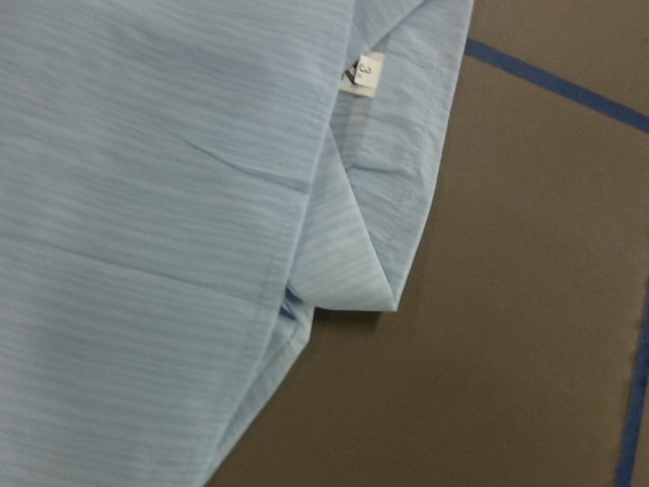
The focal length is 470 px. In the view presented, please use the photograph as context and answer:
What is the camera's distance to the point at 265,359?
20.5 cm

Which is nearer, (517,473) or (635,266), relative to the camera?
(517,473)

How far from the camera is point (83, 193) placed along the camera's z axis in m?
0.198

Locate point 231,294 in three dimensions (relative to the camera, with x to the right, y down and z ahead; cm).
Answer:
(-4.1, 2.3, 20.3)

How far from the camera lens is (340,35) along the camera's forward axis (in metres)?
0.233

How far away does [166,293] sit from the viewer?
0.650ft

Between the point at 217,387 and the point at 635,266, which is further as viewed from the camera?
the point at 635,266

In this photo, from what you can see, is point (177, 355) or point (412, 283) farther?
point (412, 283)

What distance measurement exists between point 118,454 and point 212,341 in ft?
0.184

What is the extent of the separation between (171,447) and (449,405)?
0.125 metres

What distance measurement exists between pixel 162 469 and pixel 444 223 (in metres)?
0.167

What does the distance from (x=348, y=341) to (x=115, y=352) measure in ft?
0.326

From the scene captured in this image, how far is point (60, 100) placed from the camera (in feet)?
0.662

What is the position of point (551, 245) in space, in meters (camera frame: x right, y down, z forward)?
(0.117, 0.002, 0.244)

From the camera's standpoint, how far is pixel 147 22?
214 millimetres

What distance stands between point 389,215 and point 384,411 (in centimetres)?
9.1

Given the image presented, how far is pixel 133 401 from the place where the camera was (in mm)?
190

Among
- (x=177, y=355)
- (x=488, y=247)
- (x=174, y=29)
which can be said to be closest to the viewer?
(x=177, y=355)

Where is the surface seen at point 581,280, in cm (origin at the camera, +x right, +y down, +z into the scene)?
(13.3, 2.0, 24.4)

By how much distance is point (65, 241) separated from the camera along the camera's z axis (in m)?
0.193

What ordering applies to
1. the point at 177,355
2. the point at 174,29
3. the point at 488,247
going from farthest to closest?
the point at 488,247, the point at 174,29, the point at 177,355

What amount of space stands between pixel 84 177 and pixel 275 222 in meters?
0.083

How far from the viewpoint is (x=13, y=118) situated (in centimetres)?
19.7
